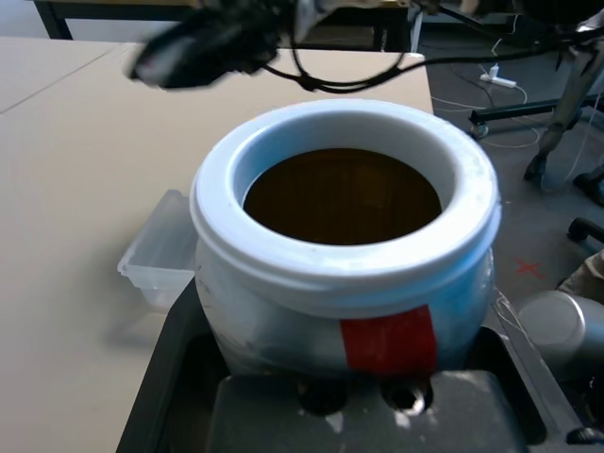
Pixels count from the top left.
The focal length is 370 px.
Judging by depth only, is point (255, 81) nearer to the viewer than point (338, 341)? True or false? false
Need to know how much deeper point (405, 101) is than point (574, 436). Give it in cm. 52.0 cm
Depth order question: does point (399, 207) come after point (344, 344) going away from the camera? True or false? true
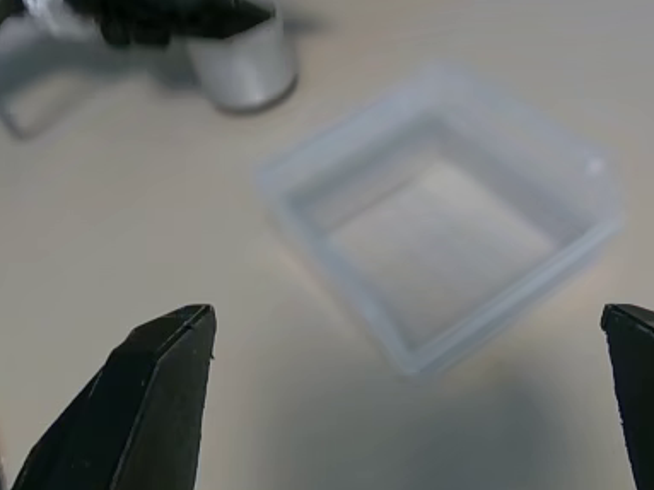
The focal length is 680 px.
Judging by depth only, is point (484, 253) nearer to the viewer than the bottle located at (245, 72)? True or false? true
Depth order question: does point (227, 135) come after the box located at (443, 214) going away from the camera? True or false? true
